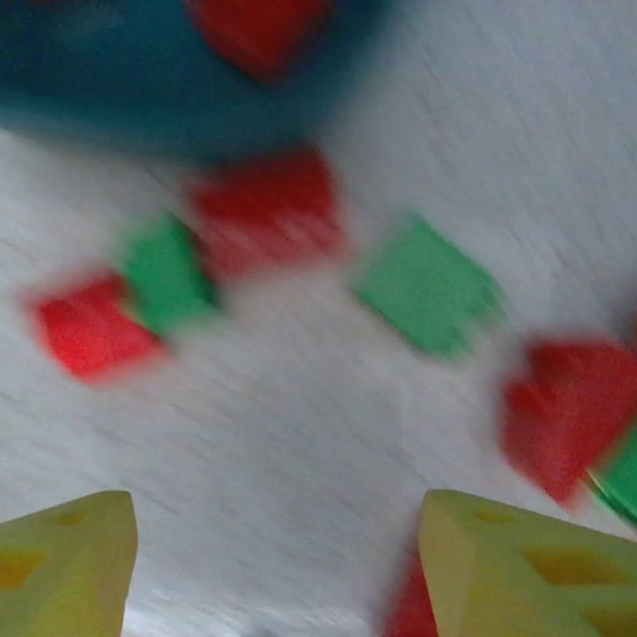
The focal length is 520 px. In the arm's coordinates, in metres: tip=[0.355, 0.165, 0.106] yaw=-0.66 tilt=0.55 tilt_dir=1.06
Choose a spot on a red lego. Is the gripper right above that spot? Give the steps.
Red lego: pixel (88, 331)
Going straight down, the gripper lands at: (298, 445)
Offset right in the picture: about -0.063 m
Offset up in the picture: about 0.039 m
Picture right, in the arm's axes = (cos(yaw), sin(yaw)) = (cos(-0.66), sin(-0.66)) = (0.790, -0.613)
Picture up, in the arm's axes = (-sin(yaw), cos(yaw)) = (0.613, 0.790)
Move = offset right * picture right + offset up * picture up = -0.063 * (0.790, -0.613) + 0.039 * (0.613, 0.790) = (-0.026, 0.069) m
New position = tip + move = (0.355, 0.165) + (-0.026, 0.069) = (0.329, 0.234) m
Length of the move = sqrt((-0.026)^2 + 0.069^2) = 0.074 m
Lined up (within 0.02 m)? 0.074 >= 0.02, so no
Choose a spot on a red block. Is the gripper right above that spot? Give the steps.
Red block: pixel (580, 397)
Going straight down, the gripper lands at: (298, 445)
Offset right in the picture: about 0.081 m
Offset up in the picture: about 0.018 m
Picture right, in the arm's axes = (cos(yaw), sin(yaw)) = (cos(-0.66), sin(-0.66)) = (0.790, -0.613)
Picture up, in the arm's axes = (-sin(yaw), cos(yaw)) = (0.613, 0.790)
Move = offset right * picture right + offset up * picture up = 0.081 * (0.790, -0.613) + 0.018 * (0.613, 0.790) = (0.075, -0.035) m
New position = tip + move = (0.355, 0.165) + (0.075, -0.035) = (0.430, 0.130) m
Length of the move = sqrt(0.075^2 + (-0.035)^2) = 0.083 m
Lined up (within 0.02 m)? 0.083 >= 0.02, so no
